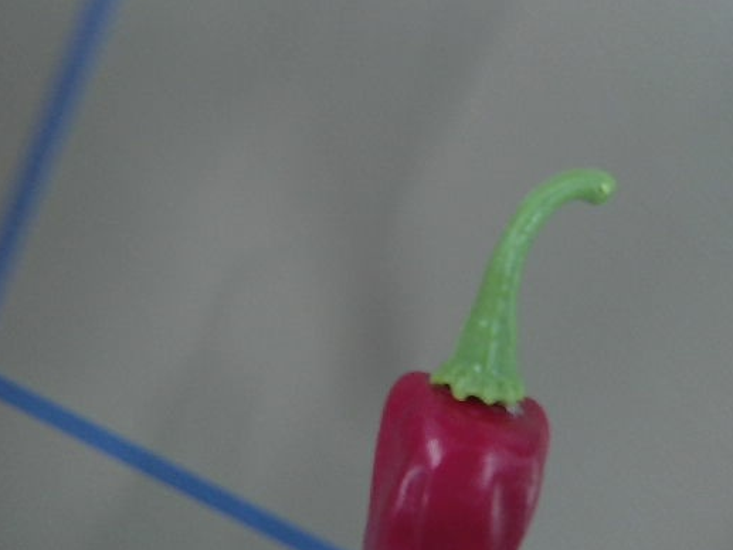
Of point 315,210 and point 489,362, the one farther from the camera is point 315,210.
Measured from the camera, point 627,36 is 26.7 cm away.
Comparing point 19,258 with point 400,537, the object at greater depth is point 19,258.
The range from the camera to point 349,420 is 28.6 cm.
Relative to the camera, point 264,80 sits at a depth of 27.8 cm.
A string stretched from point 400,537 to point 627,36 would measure 23.1 cm.
